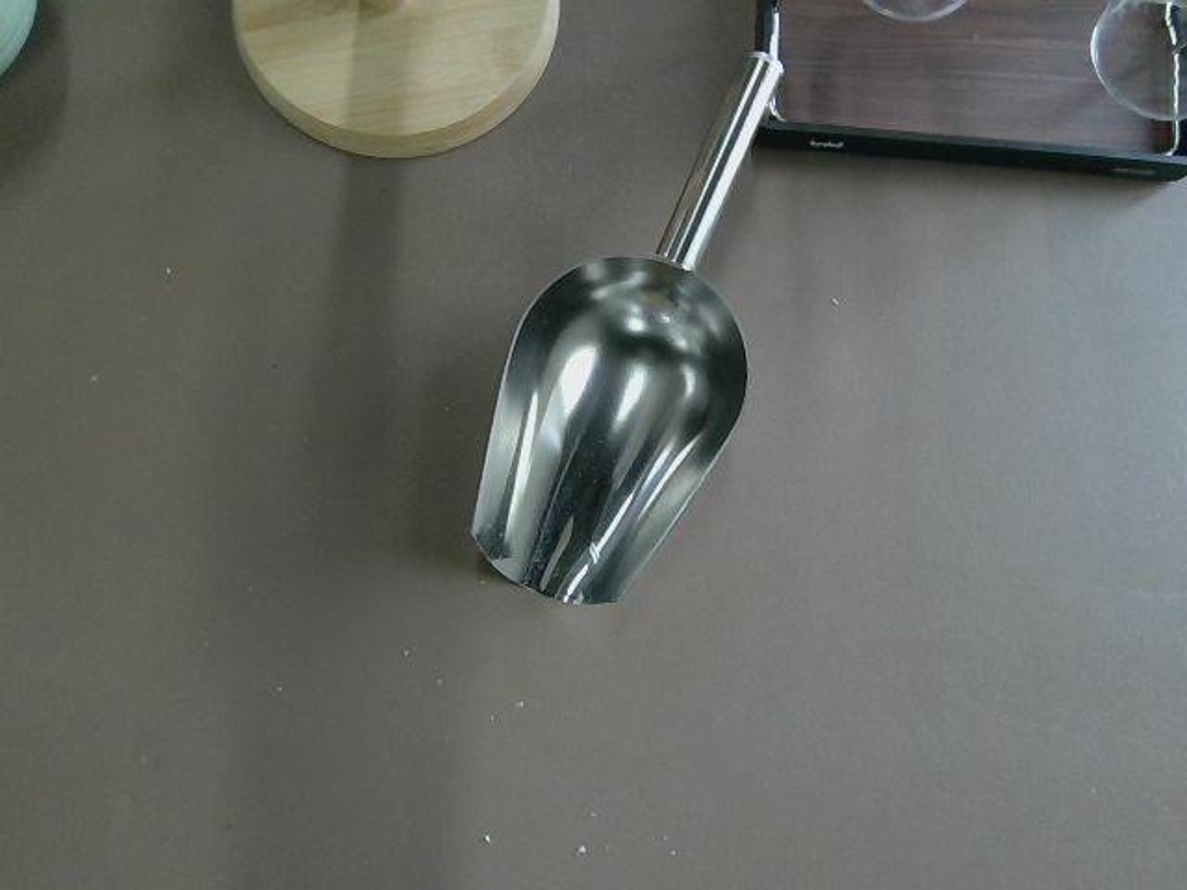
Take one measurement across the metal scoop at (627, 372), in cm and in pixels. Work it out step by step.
Real span ≈ 23.9 cm
Opposite edges: (529, 586), (773, 57)
Span in the image = √((773 − 529)² + (586 − 57)²) = 583 px
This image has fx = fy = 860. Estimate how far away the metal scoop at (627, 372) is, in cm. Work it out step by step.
Depth = focal length × real span ÷ span in the image = 860 × 23.9 ÷ 583 = 35.3 cm
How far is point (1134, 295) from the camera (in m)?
0.402
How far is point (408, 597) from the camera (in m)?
0.369
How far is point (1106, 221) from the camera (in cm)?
40.7
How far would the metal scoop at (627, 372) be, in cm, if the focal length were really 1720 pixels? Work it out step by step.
Depth = focal length × real span ÷ span in the image = 1720 × 23.9 ÷ 583 = 70.5 cm
